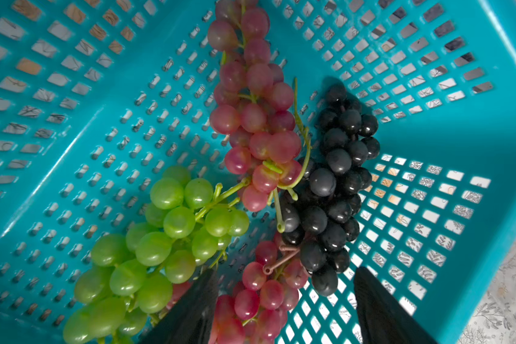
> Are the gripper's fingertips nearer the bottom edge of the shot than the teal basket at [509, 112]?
yep
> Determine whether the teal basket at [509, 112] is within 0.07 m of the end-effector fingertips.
nope
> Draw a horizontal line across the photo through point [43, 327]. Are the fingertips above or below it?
above
